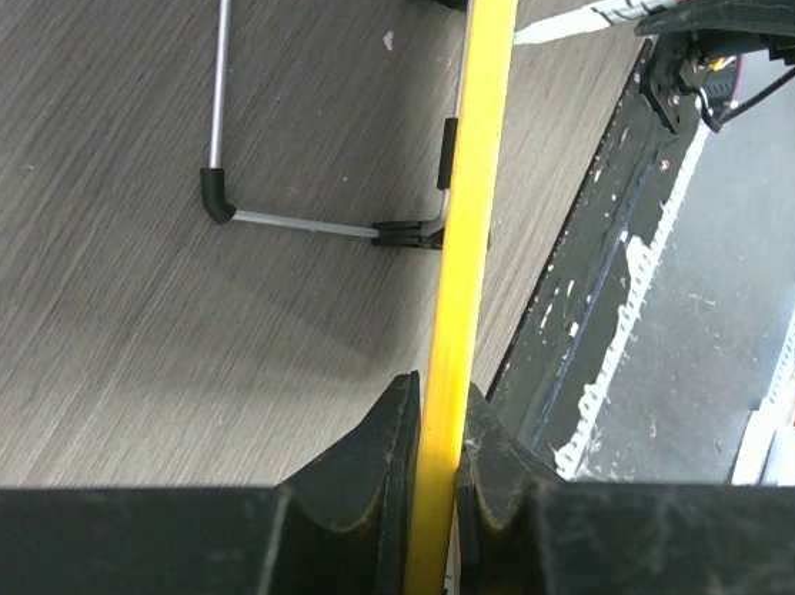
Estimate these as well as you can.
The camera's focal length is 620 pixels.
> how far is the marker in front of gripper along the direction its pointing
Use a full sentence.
In the gripper's forward direction, the gap from the tips to the marker measures 16.3 cm.
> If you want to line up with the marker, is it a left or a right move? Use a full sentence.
Relative to the end effector, the marker falls on the right.
